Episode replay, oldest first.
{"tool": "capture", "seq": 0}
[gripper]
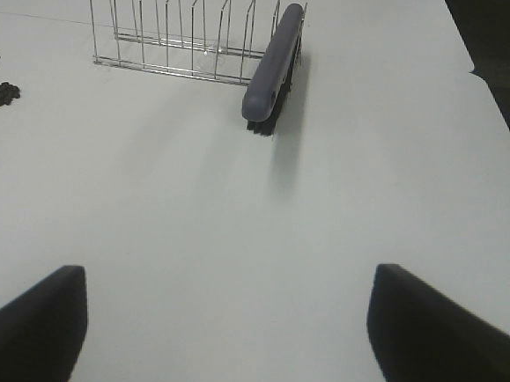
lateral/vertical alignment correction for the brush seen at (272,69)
Right 54 mm, up 17 mm.
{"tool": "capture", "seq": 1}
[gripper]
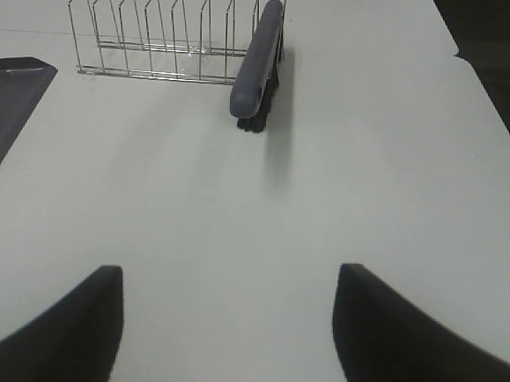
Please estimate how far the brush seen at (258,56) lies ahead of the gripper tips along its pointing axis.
403 mm.
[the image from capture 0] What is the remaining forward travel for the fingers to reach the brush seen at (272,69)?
373 mm.
